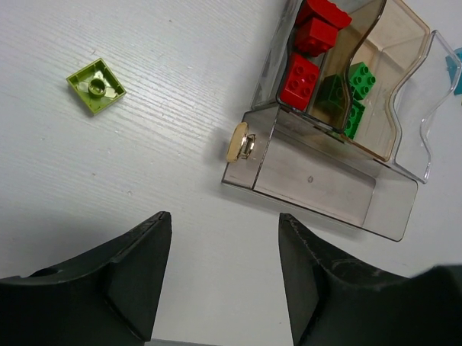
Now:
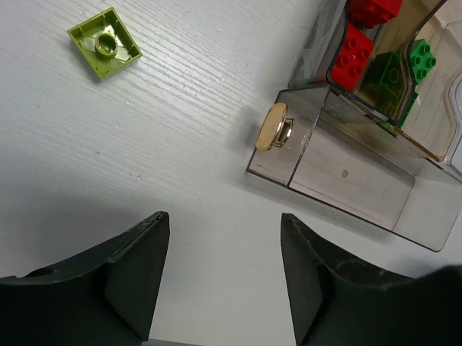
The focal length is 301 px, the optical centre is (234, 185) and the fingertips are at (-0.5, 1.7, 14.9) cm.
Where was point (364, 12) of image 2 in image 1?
[307, 45]
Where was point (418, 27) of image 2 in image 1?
[352, 53]
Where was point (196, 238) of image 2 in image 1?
[182, 243]
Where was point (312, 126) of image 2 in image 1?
[268, 139]
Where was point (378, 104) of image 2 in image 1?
[332, 118]
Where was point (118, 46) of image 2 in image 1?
[106, 87]
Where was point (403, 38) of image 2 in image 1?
[343, 63]
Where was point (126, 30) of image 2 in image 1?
[113, 73]
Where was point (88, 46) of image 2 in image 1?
[82, 89]
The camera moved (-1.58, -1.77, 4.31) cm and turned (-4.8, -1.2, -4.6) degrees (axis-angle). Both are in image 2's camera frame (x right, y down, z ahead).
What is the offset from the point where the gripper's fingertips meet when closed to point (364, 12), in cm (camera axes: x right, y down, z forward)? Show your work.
Match in image 1: (307, 45)
Lens distortion: small
With the camera's turn undone = (307, 45) rotated by (4.8, 1.2, 4.6) degrees = (330, 19)
Disparity in x = 330 - 364 = -34 px
Pixels from centre = 330 - 234 = 96 px
Depth = (focal length * move right - pixels from centre * move ahead) / disparity = (301 * (-1.58) - 96 * 4.31) / (-34) = (-475.58 - 413.76) / (-34) = -889.34 / (-34) = 26.2 cm
Right of the camera ~ 11.5 cm
Down from the camera ~ -15.3 cm
From the fingertips = (right, down, depth) - fingertips = (11.5, -15.3, 26.2) - (-0.5, 1.7, 14.9) = (12.0, -17.0, 11.3) cm
Would closing now pinch that exact spot? no
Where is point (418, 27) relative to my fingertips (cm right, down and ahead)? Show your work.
Match in image 1: (352, 53)
Lens distortion: small
With the camera's turn undone = (352, 53) rotated by (4.8, 1.2, 4.6) degrees = (376, 31)
Disparity in x = 376 - 418 = -42 px
Pixels from centre = 376 - 234 = 142 px
Depth = (focal length * move right - pixels from centre * move ahead) / disparity = (301 * (-1.58) - 142 * 4.31) / (-42) = (-475.58 - 612.02) / (-42) = -1087.6 / (-42) = 25.9 cm
Right of the camera ~ 16.1 cm
Down from the camera ~ -13.9 cm
From the fingertips = (right, down, depth) - fingertips = (16.1, -13.9, 25.9) - (-0.5, 1.7, 14.9) = (16.6, -15.6, 11.0) cm
Would closing now pinch that exact spot? no
